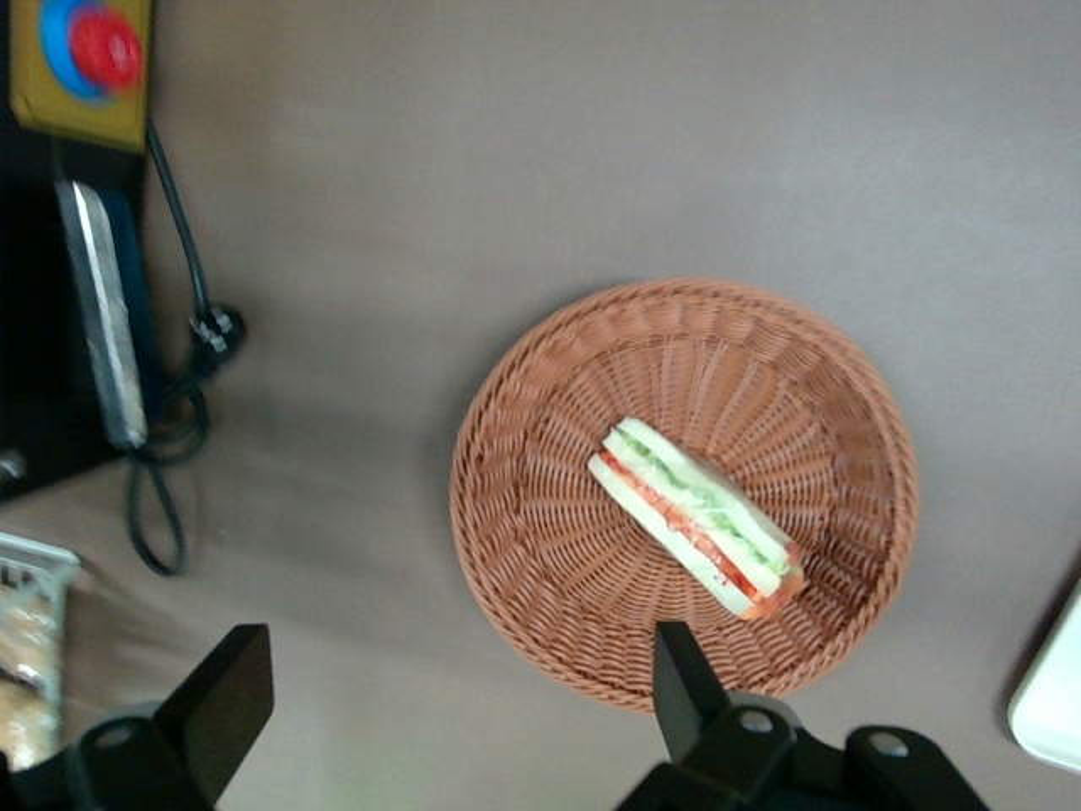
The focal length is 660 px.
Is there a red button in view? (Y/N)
Y
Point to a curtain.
No curtain visible
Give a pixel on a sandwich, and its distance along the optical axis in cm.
(696, 541), 37.2 centimetres
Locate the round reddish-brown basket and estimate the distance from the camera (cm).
(541, 575), 48.0 centimetres
